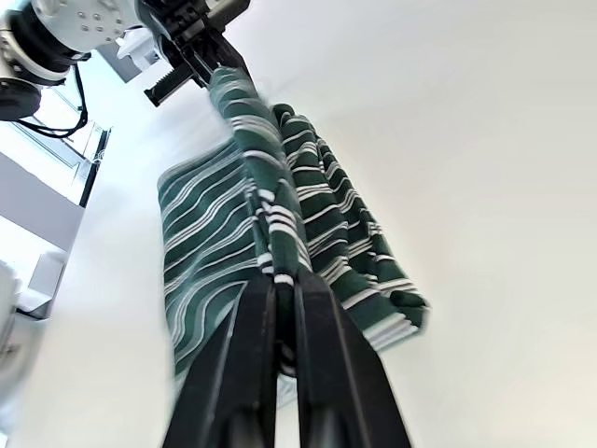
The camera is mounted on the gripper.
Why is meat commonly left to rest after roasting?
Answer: Resting allows the meat to retain more of its juices when it is carved.
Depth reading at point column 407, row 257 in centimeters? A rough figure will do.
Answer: 17 centimeters
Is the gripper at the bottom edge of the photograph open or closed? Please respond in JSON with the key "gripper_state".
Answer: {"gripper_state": "closed"}
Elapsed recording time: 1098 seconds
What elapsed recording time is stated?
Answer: 1098 seconds
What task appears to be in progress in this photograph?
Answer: Folding or handling cloth
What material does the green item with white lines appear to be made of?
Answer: Fabric
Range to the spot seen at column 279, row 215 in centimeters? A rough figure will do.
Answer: 10 centimeters
